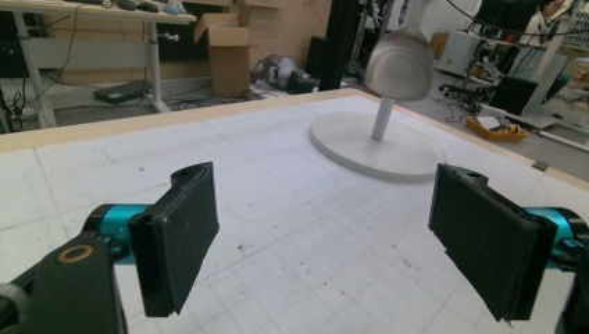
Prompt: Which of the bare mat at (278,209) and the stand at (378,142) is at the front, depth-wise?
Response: the bare mat

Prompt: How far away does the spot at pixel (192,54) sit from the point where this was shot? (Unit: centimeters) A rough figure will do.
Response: about 245 centimeters

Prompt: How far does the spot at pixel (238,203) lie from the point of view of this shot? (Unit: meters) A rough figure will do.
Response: about 0.30 meters

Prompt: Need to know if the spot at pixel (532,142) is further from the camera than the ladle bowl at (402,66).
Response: yes

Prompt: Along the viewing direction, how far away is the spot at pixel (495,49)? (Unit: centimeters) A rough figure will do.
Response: about 379 centimeters

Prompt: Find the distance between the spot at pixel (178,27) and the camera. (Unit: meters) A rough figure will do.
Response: about 2.26 meters

